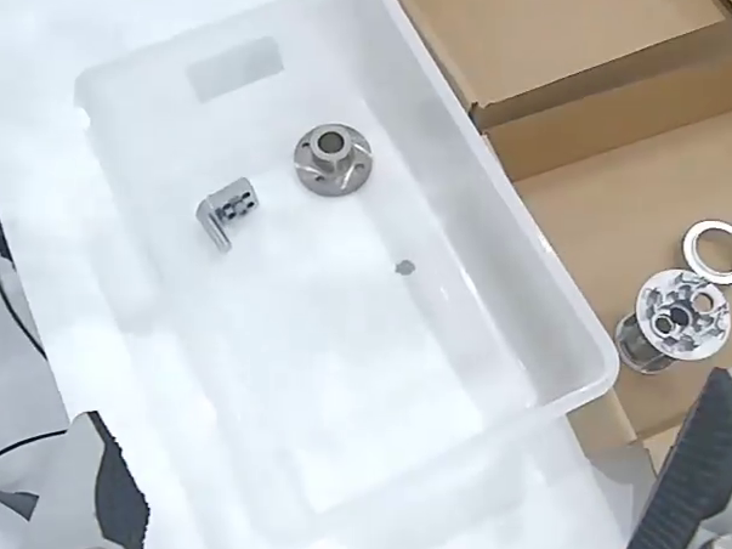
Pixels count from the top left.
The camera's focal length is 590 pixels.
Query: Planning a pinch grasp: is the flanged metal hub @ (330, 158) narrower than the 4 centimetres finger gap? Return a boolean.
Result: False
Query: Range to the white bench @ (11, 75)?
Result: The depth is 44.4 centimetres.
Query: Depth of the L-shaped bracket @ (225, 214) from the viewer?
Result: 39.9 centimetres or so.
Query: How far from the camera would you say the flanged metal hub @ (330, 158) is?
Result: Roughly 40.2 centimetres from the viewpoint.
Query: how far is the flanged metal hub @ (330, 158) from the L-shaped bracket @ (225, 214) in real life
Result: I'd say 8.2 centimetres.
